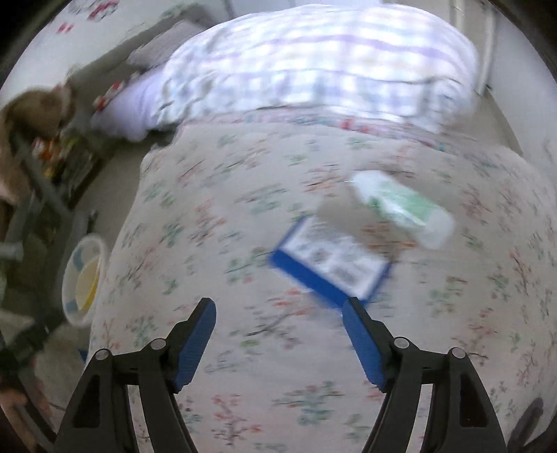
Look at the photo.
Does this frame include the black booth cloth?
no
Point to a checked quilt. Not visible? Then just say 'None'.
(313, 70)
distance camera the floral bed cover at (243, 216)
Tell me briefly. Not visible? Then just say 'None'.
Looks like 23.5 cm.
